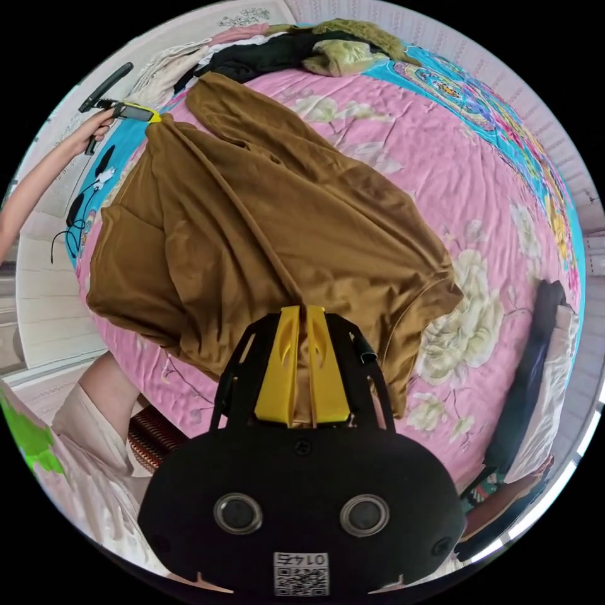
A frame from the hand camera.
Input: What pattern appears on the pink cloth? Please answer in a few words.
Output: Large pale flowers
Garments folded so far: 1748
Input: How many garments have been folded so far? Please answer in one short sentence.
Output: So far, 1748 garments have been folded.
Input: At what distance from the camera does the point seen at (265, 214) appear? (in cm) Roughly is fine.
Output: 20 cm.
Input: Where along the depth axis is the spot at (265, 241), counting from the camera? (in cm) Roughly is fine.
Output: 20 cm.
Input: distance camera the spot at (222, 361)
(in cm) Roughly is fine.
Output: 20 cm.
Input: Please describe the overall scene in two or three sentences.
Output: A black and yellow gripper is positioned over a brown garment spread on a pink floral cloth, while a hand at the left holds another yellow and black tool at the garment's far edge. Other clothes lie around the edges of the cloth, and part of a person's bare leg is visible at the lower left.
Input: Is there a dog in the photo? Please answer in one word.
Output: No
